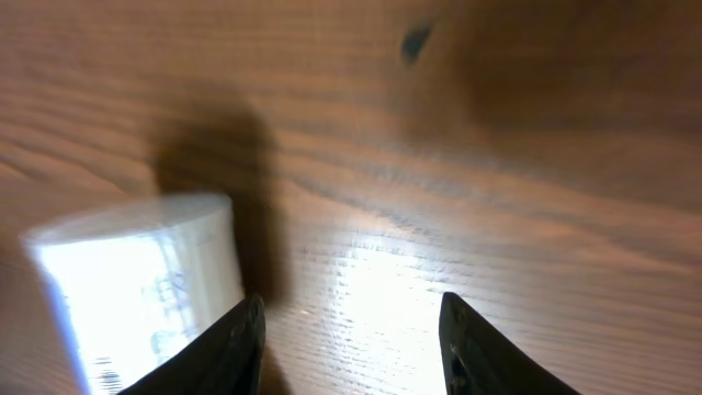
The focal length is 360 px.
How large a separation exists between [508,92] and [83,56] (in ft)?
0.763

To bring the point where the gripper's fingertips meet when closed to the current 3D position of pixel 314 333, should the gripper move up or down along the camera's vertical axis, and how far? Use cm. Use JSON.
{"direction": "down", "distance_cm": 4.0}

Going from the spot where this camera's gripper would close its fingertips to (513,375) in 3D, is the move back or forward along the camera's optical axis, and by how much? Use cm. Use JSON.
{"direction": "back", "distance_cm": 3.8}

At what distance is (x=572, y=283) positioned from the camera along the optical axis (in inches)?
5.74

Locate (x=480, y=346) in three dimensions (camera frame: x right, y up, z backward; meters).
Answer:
(0.025, -0.028, -0.067)

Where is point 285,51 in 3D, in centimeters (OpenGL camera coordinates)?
(-2.9, 6.8, -16.6)

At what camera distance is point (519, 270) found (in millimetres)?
152

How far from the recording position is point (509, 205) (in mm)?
148

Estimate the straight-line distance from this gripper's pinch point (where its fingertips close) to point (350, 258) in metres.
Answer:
0.082

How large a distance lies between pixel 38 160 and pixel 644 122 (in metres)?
0.337

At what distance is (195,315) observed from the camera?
0.145 m

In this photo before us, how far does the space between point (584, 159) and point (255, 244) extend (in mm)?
158

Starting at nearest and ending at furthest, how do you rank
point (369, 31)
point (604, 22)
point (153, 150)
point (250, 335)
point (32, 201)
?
point (250, 335), point (604, 22), point (369, 31), point (153, 150), point (32, 201)

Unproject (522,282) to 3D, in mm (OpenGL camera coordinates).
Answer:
(75, -37, -152)

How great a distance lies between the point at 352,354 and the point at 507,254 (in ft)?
0.315

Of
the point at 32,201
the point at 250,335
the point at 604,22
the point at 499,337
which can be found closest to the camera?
the point at 499,337

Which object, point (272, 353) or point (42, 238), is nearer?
point (42, 238)

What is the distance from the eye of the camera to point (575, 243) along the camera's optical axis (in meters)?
0.142

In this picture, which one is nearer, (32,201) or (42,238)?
(42,238)

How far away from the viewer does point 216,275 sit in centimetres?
15.3

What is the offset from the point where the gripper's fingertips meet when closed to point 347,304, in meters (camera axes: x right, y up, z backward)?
(0.000, -0.021, -0.088)

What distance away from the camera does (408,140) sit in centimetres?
15.6

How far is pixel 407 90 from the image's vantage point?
0.497ft

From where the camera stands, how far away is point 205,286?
0.148 metres

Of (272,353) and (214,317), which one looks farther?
(272,353)

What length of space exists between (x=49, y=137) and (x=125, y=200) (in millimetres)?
71

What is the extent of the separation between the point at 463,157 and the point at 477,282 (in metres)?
0.056
